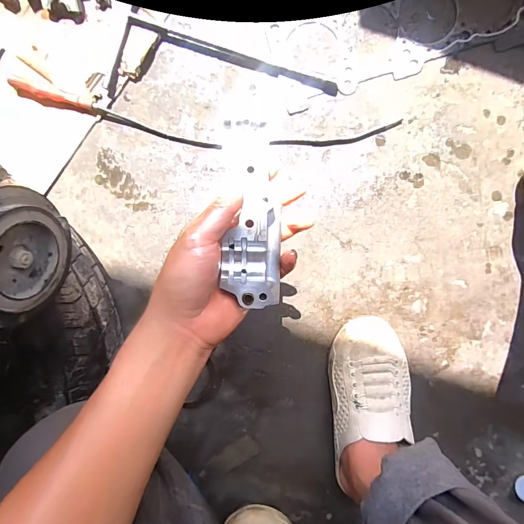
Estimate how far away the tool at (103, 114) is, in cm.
45.9
